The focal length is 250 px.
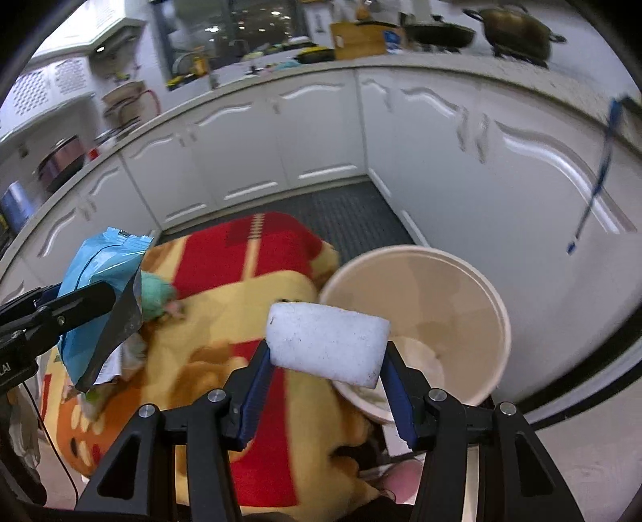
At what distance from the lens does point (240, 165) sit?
120.9 centimetres

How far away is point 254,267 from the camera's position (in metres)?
0.300

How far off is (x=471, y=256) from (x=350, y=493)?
0.578 m

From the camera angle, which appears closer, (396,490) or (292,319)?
(292,319)

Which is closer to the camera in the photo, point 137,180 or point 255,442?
point 255,442

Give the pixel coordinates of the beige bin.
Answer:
(461, 277)

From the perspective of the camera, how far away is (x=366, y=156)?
1261 mm

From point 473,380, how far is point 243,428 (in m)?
0.351

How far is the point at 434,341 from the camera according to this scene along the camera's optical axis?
1.578ft

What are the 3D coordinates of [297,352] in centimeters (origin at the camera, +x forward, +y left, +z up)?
(10.3, 1.1, -2.9)

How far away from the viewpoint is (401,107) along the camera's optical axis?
2.105 feet

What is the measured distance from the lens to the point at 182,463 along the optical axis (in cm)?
15.3

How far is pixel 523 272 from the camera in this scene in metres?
0.360

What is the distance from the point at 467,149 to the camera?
1.386ft

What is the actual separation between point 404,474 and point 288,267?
0.560m

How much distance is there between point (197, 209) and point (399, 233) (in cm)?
118.5

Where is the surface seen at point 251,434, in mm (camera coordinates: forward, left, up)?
(71, 25, -51)

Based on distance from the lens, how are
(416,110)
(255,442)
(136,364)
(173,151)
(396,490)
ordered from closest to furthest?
(255,442), (136,364), (396,490), (416,110), (173,151)
